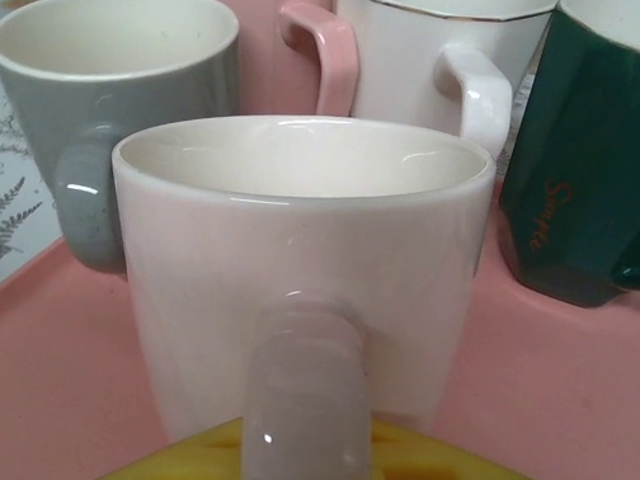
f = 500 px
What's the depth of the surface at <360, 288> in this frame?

80 mm

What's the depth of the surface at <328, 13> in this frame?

186 mm

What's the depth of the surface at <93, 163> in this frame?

129 mm

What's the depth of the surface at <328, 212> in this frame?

73 mm

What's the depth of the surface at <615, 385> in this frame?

193 mm

